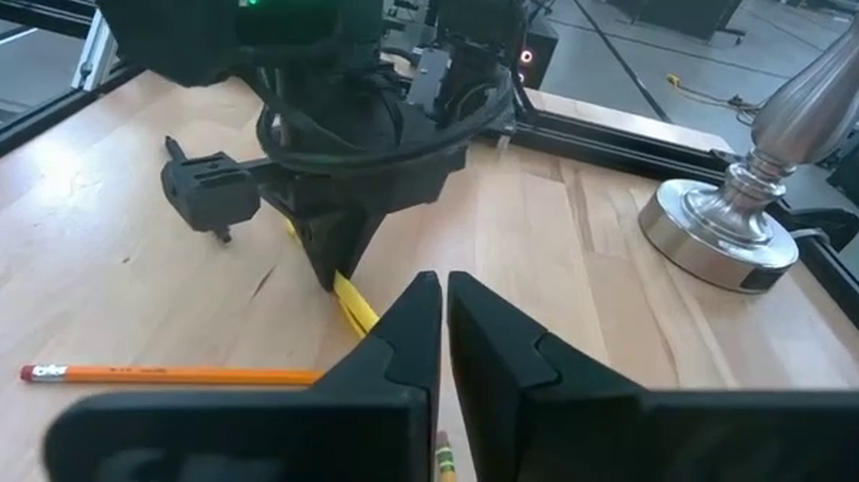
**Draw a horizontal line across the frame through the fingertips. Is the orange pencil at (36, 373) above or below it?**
below

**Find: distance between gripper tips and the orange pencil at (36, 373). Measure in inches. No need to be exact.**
9

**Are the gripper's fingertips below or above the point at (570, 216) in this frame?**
below

